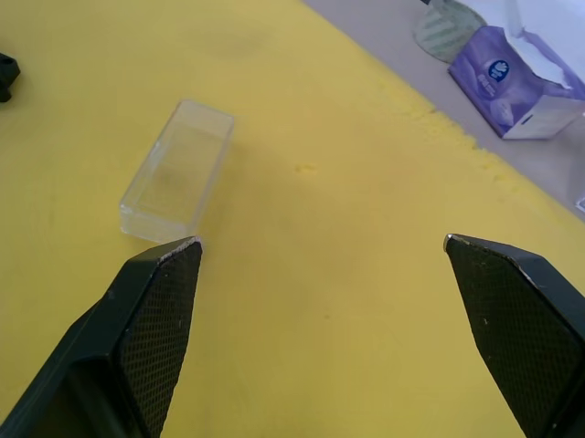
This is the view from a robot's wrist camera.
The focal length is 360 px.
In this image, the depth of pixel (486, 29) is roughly 15 inches.
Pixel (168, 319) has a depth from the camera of 3 inches.
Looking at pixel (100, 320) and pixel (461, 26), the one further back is pixel (461, 26).
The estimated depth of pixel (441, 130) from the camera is 13 inches.
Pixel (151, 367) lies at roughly 3 inches from the camera.
